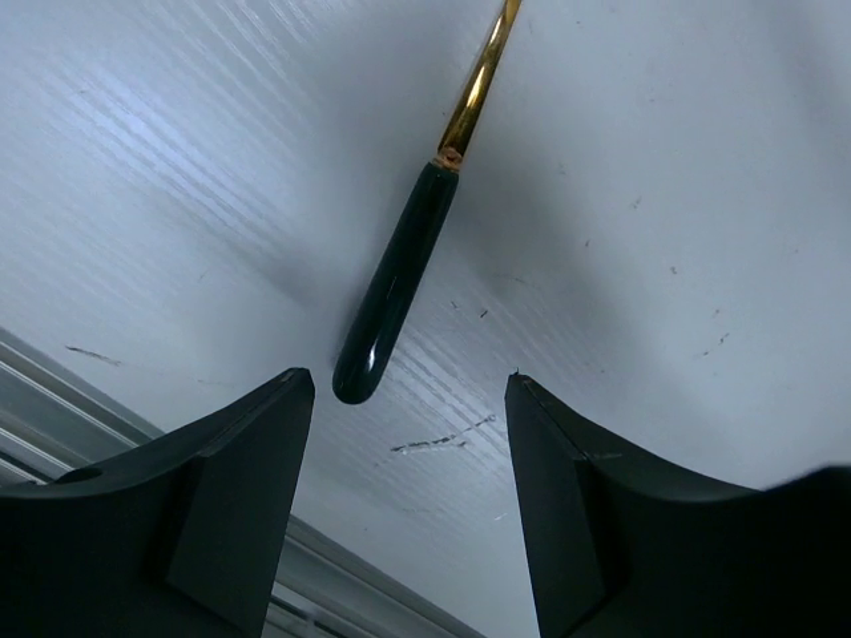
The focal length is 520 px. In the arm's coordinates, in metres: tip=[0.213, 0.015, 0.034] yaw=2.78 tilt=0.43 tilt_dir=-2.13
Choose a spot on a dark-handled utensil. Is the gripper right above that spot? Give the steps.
Dark-handled utensil: pixel (374, 332)
Where the gripper would land: (400, 340)
Offset right in the picture ≈ -0.008 m
Offset up in the picture ≈ 0.008 m
Picture right, in the arm's axes = (cos(yaw), sin(yaw)) = (cos(2.78), sin(2.78)) = (-0.935, 0.354)
Picture up, in the arm's axes = (-sin(yaw), cos(yaw)) = (-0.354, -0.935)
Move = offset right × picture right + offset up × picture up = -0.008 × (-0.935, 0.354) + 0.008 × (-0.354, -0.935) = (0.005, -0.010) m
Target = tip + move = (0.213, 0.015) + (0.005, -0.010) = (0.218, 0.005) m
Length of the move = √(0.005² + (-0.010)²) = 0.011 m
Lined up (within 0.02 m)? 0.011 < 0.02, so yes
